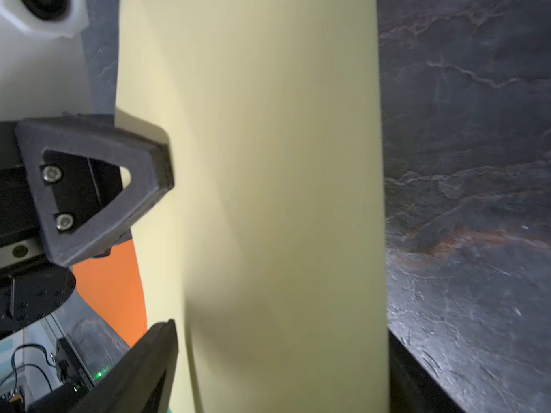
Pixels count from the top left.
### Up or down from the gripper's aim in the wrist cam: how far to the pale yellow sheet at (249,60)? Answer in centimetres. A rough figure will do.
9 up

